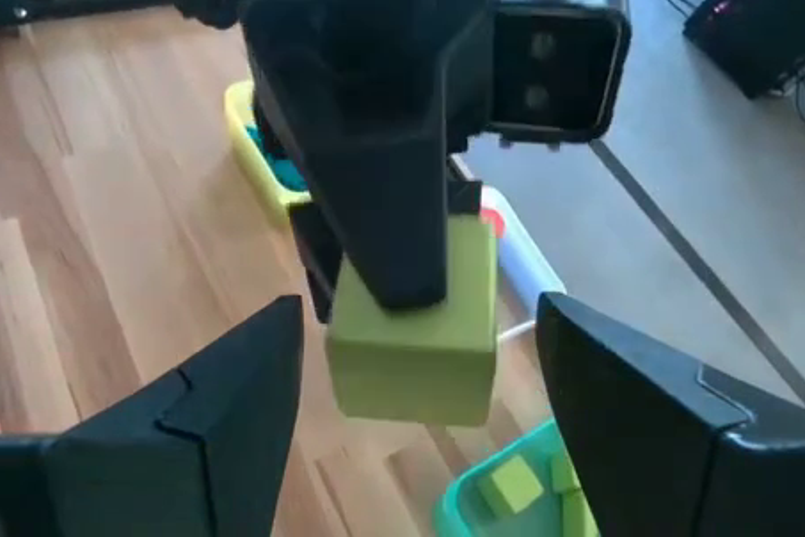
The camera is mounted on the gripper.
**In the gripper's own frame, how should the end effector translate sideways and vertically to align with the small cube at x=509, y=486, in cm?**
right: 8.7 and down: 26.8

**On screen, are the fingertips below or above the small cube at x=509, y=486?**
above

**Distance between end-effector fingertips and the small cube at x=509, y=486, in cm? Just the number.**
35.8

